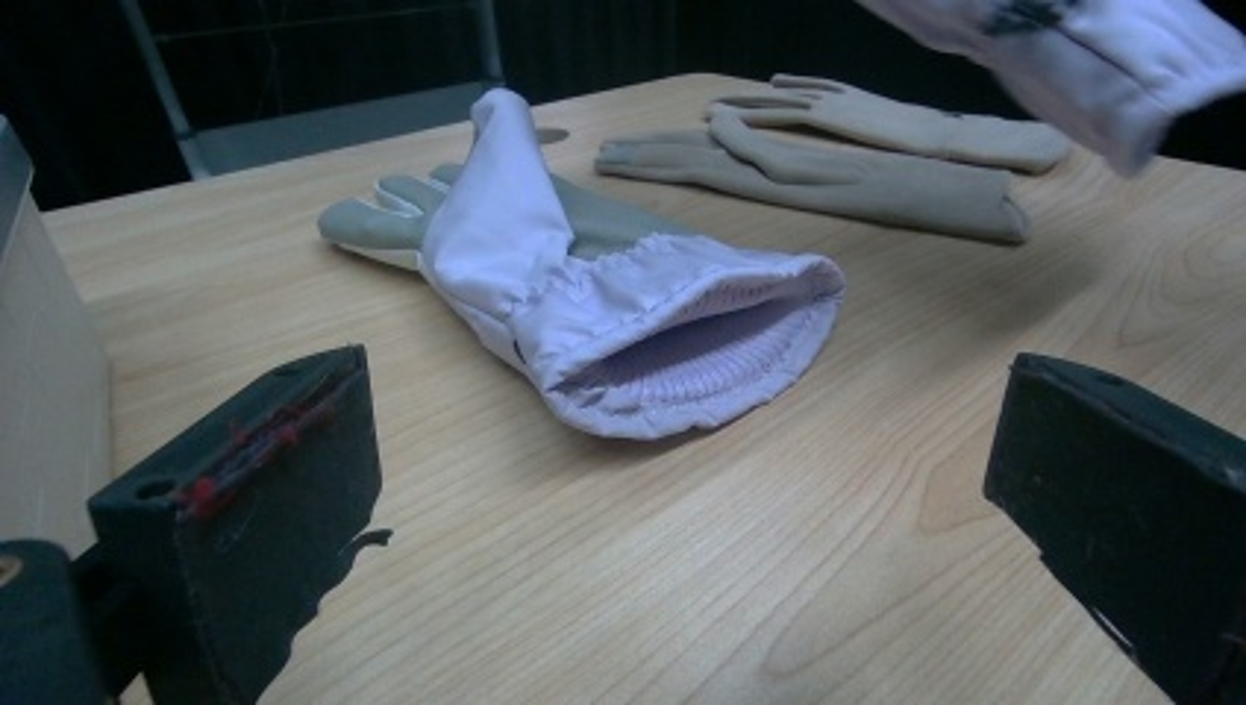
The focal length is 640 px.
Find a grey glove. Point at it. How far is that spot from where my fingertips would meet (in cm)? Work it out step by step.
Where the fingertips would meet: at (677, 395), depth ≈ 11.4 cm
Grey glove: at (888, 189), depth ≈ 33.9 cm
Forward = object depth − fingertip depth = 33.9 − 11.4 = 22.5 cm
Right of the fingertips ≈ 13.2 cm
Down from the fingertips ≈ -9.5 cm
Distance = √(forward² + right² + down²) = √(22.5² + 13.2² + (-9.5)²) = 27.8 cm
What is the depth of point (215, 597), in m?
0.060
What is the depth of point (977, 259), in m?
0.284
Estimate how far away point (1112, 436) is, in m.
0.069
